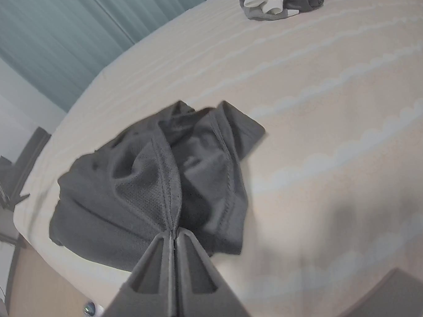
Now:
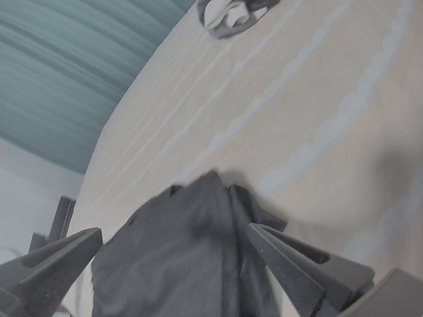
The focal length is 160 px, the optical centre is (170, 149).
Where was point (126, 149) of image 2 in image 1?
[130, 84]
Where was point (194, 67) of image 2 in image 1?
[220, 33]
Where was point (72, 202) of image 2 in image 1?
[48, 134]
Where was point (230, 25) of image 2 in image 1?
[264, 11]
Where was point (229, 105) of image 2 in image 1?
[242, 62]
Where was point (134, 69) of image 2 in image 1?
[154, 24]
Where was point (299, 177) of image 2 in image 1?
[282, 111]
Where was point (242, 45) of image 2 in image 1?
[267, 29]
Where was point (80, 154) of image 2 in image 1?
[70, 90]
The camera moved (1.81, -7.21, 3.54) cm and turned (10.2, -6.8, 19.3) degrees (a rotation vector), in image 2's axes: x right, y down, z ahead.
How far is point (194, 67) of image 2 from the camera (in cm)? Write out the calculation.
Same point in image 1: (220, 33)
Lens distortion: too large to triangulate
Depth by eye ≈ 32.7 cm
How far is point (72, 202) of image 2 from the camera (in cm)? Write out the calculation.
Same point in image 1: (48, 134)
Lens distortion: too large to triangulate
Depth by eye ≈ 210.6 cm
